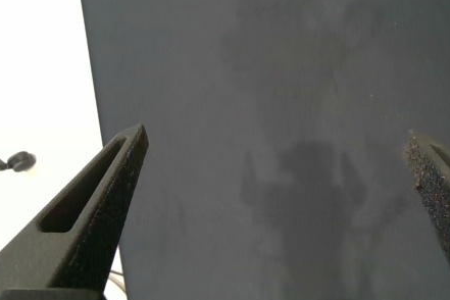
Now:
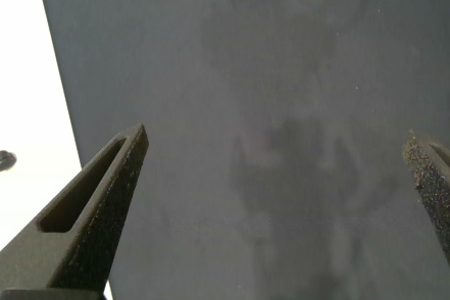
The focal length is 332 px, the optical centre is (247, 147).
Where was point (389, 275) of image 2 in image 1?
[399, 280]
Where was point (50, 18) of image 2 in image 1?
[87, 22]
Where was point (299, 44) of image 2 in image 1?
[318, 52]
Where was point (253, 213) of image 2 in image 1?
[267, 213]
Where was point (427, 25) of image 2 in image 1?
[440, 38]
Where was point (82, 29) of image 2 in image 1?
[115, 32]
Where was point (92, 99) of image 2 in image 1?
[120, 97]
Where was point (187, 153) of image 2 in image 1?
[206, 152]
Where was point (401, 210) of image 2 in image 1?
[412, 216]
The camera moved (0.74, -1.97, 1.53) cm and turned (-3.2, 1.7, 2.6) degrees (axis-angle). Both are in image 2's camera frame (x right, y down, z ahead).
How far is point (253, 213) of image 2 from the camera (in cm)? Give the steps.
Same point in image 1: (267, 213)
Lens distortion: small
Corrected for the turn = (267, 213) rotated by (3.2, -1.7, -2.6) degrees = (260, 193)
Disparity in y = 193 − 213 = -20 px
Pixels from centre = 193 − 147 = 46 px
Depth = (focal length × move down − pixels from centre × move ahead) ÷ disparity = (332 × (-1.97) − 46 × 1.53) ÷ (-20) = (-654.04 − 70.38) ÷ (-20) = -724.42 ÷ (-20) = 36.2 cm
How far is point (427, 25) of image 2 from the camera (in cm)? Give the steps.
Same point in image 1: (440, 38)
Lens distortion: small
Corrected for the turn = (440, 38) rotated by (3.2, -1.7, -2.6) degrees = (425, 11)
Disparity in y = 11 − 25 = -14 px
Pixels from centre = 11 − 147 = -136 px
Depth = (focal length × move down − pixels from centre × move ahead) ÷ disparity = (332 × (-1.97) − (-136) × 1.53) ÷ (-14) = (-654.04 − (-208.08)) ÷ (-14) = -445.96 ÷ (-14) = 31.9 cm
